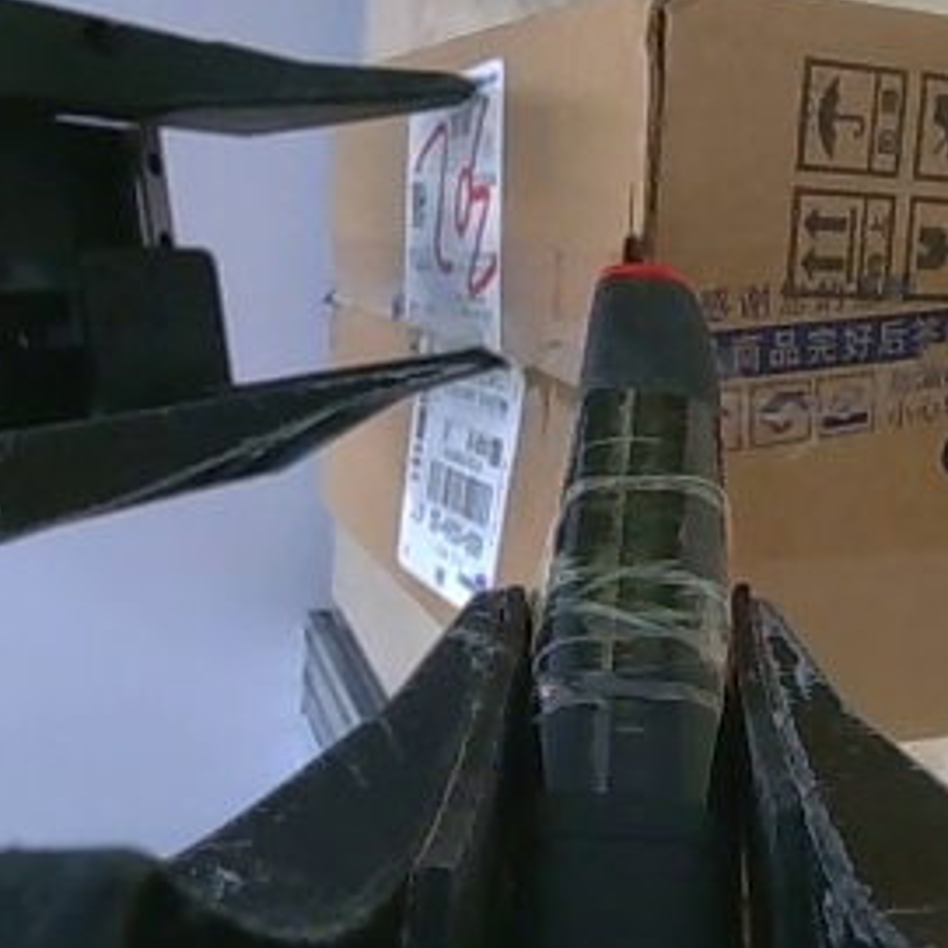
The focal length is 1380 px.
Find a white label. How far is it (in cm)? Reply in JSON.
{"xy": [470, 418], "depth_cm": 33.3}
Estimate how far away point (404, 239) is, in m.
0.376
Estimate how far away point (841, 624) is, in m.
0.272
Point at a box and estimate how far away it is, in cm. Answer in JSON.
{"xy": [830, 162], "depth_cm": 25.2}
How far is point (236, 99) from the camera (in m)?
0.295
